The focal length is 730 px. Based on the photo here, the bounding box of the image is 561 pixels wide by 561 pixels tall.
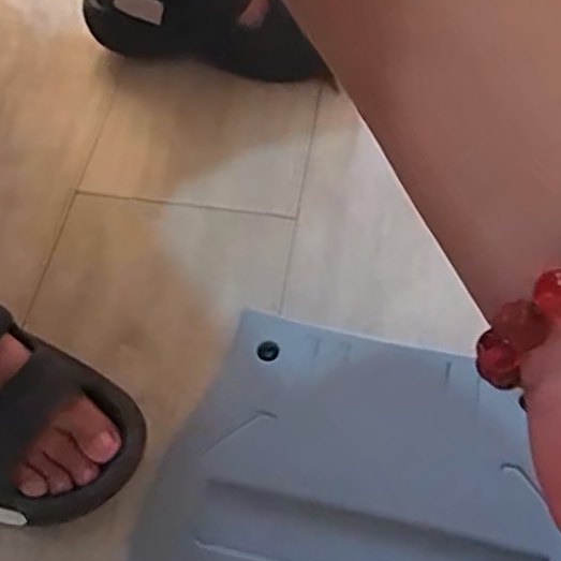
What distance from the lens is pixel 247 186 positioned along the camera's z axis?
2.113 ft

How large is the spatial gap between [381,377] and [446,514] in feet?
0.328

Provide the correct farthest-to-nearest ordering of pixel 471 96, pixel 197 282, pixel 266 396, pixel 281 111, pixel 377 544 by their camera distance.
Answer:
pixel 281 111 → pixel 197 282 → pixel 266 396 → pixel 377 544 → pixel 471 96

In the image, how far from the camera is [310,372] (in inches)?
20.61

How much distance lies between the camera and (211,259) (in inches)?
23.57

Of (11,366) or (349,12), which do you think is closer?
(349,12)

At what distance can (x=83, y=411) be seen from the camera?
1.608 ft

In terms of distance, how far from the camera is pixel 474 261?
0.583ft

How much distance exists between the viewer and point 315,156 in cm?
66.5

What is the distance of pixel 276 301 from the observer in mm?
571

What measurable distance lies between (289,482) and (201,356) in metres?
0.119

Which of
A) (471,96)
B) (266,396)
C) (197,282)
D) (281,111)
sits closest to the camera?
(471,96)

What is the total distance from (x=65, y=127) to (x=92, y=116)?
1.10 inches

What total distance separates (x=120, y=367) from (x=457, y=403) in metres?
0.247

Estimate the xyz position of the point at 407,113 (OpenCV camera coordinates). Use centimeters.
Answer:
(3.1, -4.2, 18.2)

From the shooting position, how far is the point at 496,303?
17.3 centimetres

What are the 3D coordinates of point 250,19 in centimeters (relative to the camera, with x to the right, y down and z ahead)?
(-2.9, -24.7, 68.5)

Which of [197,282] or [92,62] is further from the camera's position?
[92,62]

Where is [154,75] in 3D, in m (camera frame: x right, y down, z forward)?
(-0.126, -0.205, 0.719)

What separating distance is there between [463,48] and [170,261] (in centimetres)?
45.4

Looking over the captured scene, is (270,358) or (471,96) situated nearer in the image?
(471,96)

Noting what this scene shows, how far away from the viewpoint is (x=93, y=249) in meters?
0.617

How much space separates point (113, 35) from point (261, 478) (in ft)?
1.491
